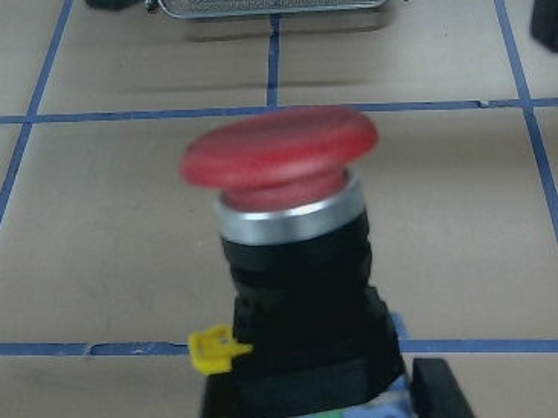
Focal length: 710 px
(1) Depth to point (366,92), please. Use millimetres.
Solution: 677 millimetres.
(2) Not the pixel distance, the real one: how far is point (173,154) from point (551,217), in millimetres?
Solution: 332 millimetres.
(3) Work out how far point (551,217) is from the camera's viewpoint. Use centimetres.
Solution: 58.5 centimetres.
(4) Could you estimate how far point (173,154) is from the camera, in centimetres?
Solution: 64.9 centimetres.
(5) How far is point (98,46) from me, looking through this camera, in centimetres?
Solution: 74.2 centimetres.
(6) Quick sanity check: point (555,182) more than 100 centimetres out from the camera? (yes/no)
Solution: No.
